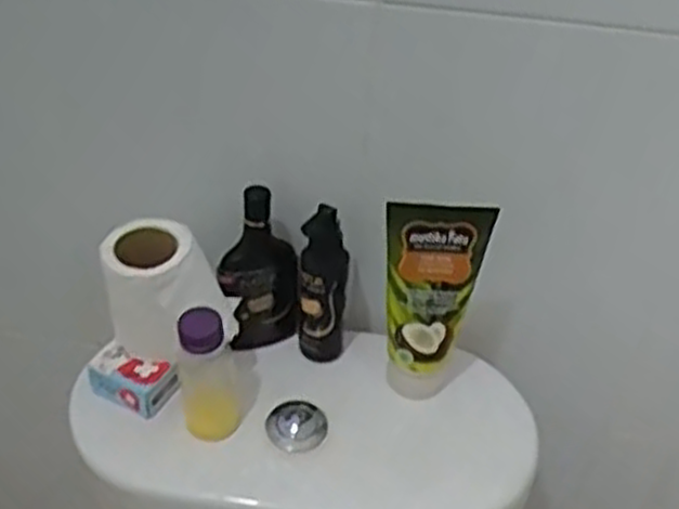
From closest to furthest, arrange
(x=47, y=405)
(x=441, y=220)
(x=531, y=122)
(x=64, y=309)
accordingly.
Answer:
(x=441, y=220) < (x=531, y=122) < (x=64, y=309) < (x=47, y=405)

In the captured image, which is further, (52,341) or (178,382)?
(52,341)

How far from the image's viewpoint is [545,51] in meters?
0.738

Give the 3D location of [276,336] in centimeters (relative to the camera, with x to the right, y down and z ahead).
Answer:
(-5.4, 7.1, 74.8)

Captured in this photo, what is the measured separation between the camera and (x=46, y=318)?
1.061 meters

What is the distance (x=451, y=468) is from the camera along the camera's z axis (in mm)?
667

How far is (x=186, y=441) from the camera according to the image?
68.8cm

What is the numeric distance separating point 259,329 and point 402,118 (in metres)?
0.214

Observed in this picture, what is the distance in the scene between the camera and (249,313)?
0.726 meters

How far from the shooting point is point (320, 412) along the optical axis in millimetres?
710

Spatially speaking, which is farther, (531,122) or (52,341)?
(52,341)

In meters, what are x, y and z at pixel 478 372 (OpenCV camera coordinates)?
(0.116, 0.099, 0.732)

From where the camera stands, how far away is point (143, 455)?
0.698 meters

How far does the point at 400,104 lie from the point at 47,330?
617 millimetres

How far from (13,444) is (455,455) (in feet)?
2.716

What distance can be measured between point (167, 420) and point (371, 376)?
17.2 centimetres

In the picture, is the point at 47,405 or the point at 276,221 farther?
the point at 47,405

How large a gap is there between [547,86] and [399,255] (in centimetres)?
23.8

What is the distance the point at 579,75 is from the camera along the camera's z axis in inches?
30.02

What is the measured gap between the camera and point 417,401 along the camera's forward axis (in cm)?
70.3

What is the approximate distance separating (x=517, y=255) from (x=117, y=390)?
1.278ft

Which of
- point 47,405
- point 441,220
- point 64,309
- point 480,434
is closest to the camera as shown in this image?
point 441,220

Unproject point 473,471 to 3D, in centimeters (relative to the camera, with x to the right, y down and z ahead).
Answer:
(10.2, 16.5, 66.3)
